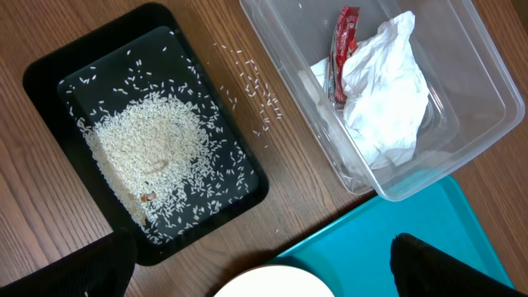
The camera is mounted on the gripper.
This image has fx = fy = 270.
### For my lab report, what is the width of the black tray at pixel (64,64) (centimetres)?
19.5cm

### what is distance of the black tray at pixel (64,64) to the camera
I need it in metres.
0.326m

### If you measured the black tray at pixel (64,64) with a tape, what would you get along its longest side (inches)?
11.3in

